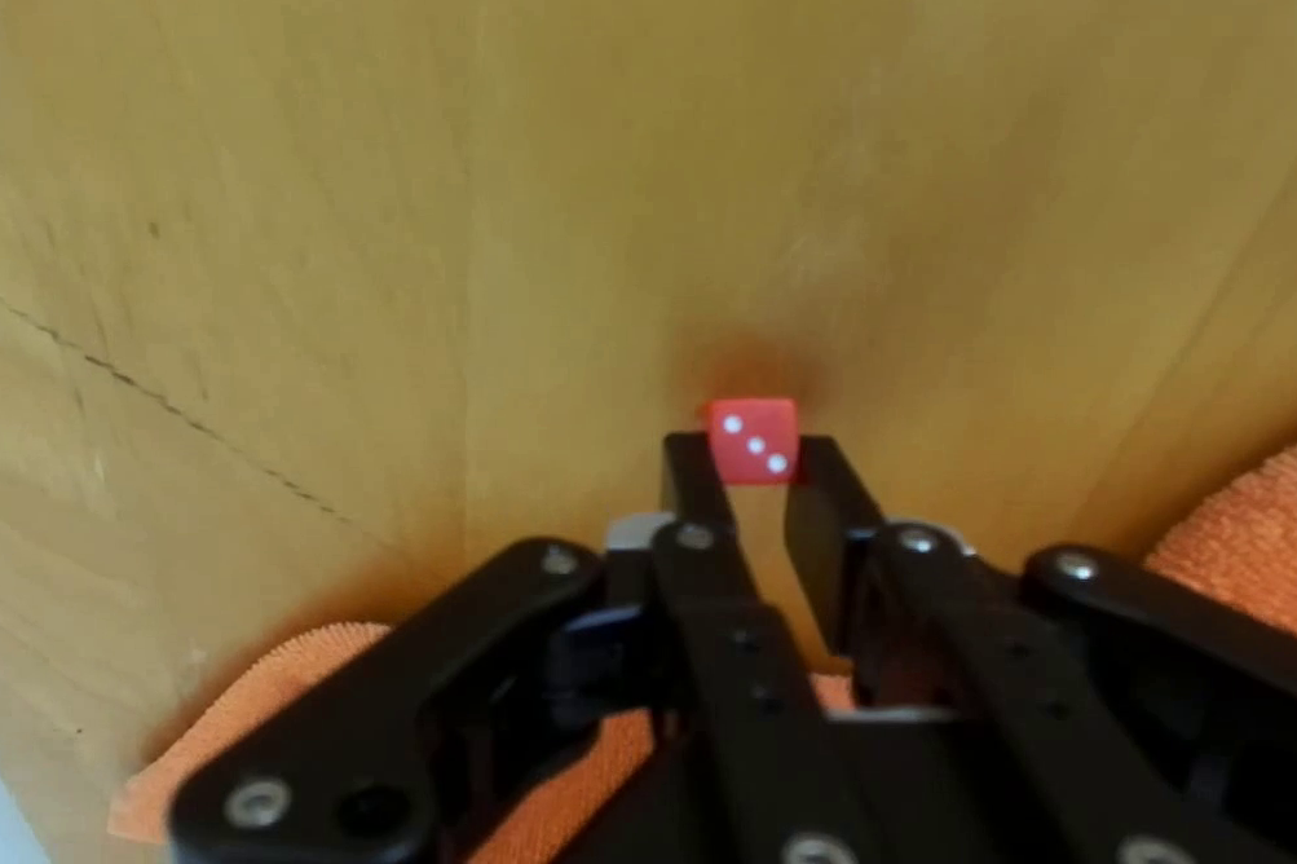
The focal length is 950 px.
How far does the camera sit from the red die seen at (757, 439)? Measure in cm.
Roughly 16.7cm.
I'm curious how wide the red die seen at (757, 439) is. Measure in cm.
1.6cm or so.
